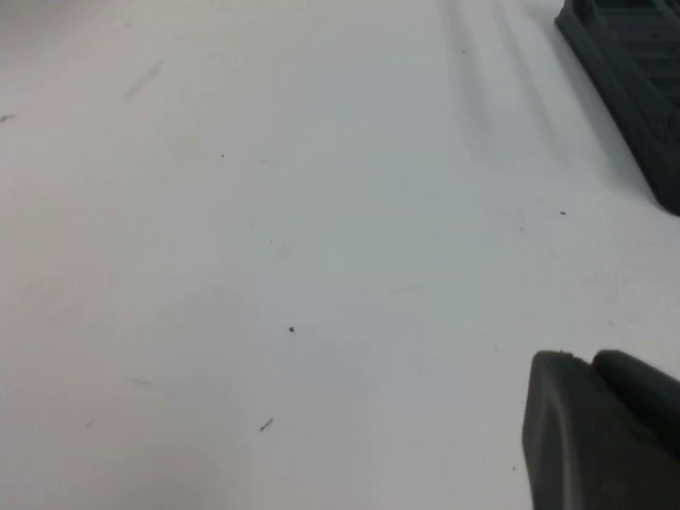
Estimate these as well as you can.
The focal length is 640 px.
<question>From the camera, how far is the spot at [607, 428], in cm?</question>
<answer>Somewhere near 8 centimeters.</answer>
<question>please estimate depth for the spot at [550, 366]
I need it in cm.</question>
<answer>About 11 centimeters.</answer>
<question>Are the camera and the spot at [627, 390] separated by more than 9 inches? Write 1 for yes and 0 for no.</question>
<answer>0</answer>
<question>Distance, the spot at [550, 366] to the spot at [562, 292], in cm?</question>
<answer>Looks like 17 centimeters.</answer>
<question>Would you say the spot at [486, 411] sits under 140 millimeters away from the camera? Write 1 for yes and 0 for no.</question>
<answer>0</answer>
